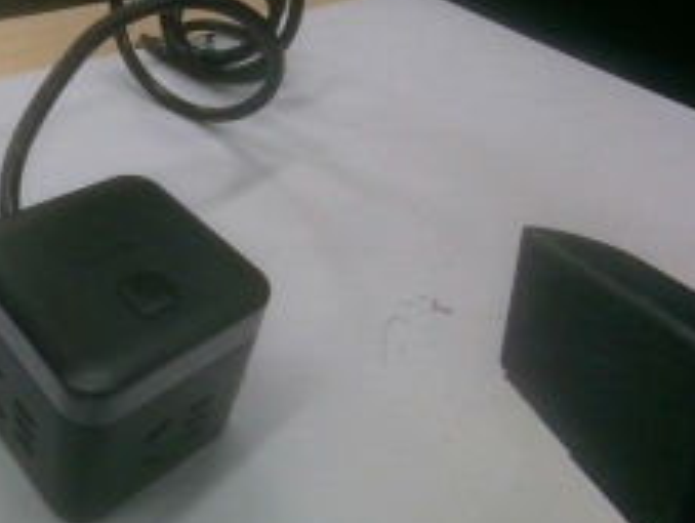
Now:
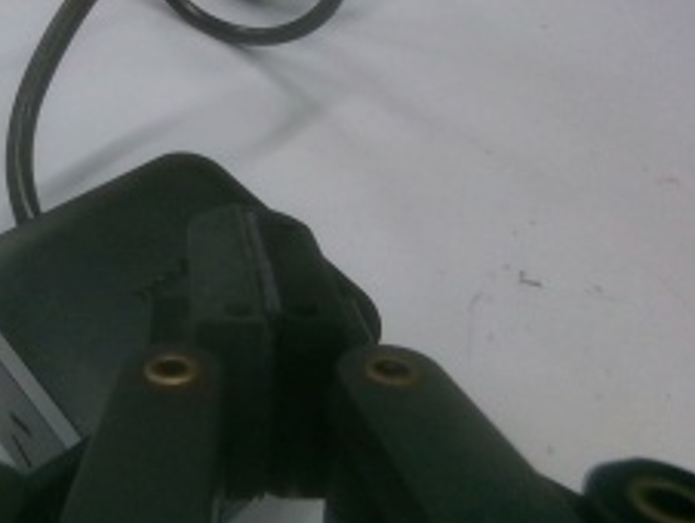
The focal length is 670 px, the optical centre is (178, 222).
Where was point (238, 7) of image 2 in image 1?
[206, 94]
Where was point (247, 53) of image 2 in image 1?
[210, 129]
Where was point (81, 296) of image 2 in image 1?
[42, 262]
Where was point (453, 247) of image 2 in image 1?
[376, 280]
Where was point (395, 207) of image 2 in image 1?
[327, 248]
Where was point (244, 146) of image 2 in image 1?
[201, 198]
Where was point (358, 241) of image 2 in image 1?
[293, 273]
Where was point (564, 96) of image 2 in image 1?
[485, 168]
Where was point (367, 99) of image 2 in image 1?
[311, 166]
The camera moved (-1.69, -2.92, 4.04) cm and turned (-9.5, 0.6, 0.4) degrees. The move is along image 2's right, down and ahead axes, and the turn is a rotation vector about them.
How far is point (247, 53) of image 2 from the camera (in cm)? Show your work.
In image 1: (210, 129)
Lens distortion: small
Corrected for the turn = (210, 129) rotated by (9.5, -0.6, -0.4) degrees = (203, 12)
Parallax in x = 203 - 247 = -44 px
Pixels from centre = 203 - 178 = 25 px
Depth = (focal length × move right - pixels from centre × move ahead) / parallax = (670 × (-1.69) - 25 × 4.04) / (-44) = (-1132.3 - 101) / (-44) = -1233.3 / (-44) = 28.0 cm
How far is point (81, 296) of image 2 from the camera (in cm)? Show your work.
In image 1: (42, 262)
Lens distortion: small
Corrected for the turn = (42, 262) rotated by (9.5, -0.6, -0.4) degrees = (34, 152)
Parallax in y = 152 - 296 = -144 px
Pixels from centre = 152 - 222 = -70 px
Depth = (focal length × move down - pixels from centre × move ahead) / parallax = (670 × (-2.92) - (-70) × 4.04) / (-144) = (-1956.4 - (-282.8)) / (-144) = -1673.6 / (-144) = 11.6 cm
